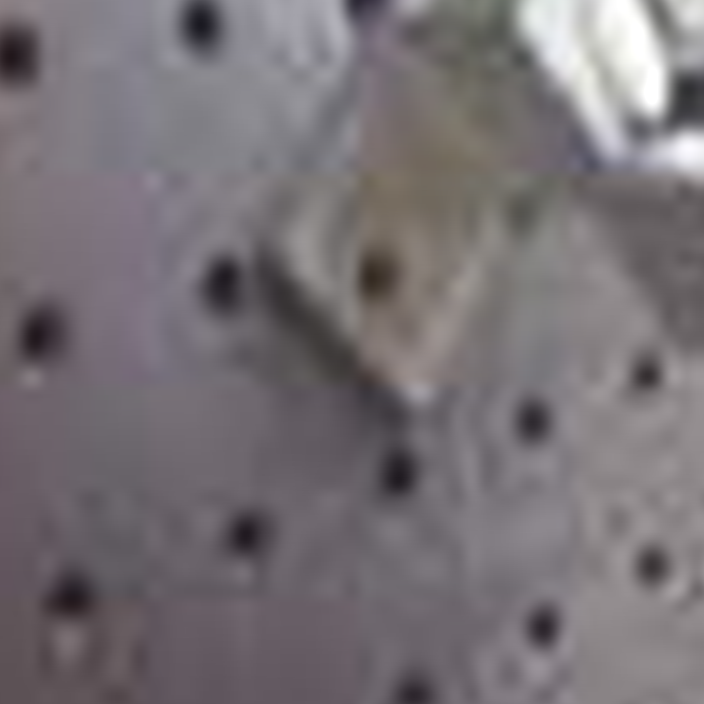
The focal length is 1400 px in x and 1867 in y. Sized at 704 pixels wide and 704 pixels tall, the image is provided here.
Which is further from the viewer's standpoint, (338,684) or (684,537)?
(684,537)

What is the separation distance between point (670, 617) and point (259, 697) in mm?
82

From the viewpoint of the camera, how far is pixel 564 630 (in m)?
0.218

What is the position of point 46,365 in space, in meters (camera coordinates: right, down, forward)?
(-0.037, 0.001, 0.167)

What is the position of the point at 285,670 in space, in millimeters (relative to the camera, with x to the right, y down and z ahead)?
(-9, 32, 188)

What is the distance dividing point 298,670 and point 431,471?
29 millimetres

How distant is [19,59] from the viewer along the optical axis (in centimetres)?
16.6

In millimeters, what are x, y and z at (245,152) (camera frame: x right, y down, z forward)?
(-13, -19, 177)

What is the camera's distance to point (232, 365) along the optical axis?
0.179 m

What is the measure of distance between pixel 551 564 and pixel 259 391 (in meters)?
0.059

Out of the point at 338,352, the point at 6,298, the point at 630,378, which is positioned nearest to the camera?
the point at 6,298

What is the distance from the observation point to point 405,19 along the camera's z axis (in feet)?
0.595

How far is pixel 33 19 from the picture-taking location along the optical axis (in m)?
0.158

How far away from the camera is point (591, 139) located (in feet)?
0.572

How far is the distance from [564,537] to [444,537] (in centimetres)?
2.4

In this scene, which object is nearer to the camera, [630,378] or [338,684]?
[338,684]

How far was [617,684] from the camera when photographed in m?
0.227

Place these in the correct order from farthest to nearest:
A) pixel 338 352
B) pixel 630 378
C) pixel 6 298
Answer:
1. pixel 630 378
2. pixel 338 352
3. pixel 6 298

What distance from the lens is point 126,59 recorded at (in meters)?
0.166

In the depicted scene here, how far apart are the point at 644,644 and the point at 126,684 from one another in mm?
95

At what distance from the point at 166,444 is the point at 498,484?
2.20 inches

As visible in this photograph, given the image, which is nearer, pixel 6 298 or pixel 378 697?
pixel 6 298

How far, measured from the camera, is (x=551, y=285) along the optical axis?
20.9 cm
